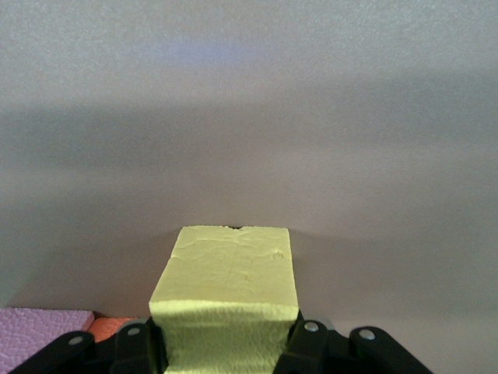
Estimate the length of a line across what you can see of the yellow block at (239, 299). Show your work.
Physical span ≈ 5.6 cm
Endpoints: (151, 299), (296, 299)
Apparent span = 296 - 151 = 145 px
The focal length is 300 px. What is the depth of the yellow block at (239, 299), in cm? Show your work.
Depth = focal length × physical span / apparent span = 300 × 5.6 / 145 = 11.6 cm
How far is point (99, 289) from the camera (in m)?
0.191
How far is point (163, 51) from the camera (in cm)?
13.7
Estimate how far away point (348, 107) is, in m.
0.144
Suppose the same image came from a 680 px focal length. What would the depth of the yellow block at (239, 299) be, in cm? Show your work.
Depth = focal length × physical span / apparent span = 680 × 5.6 / 145 = 26.3 cm
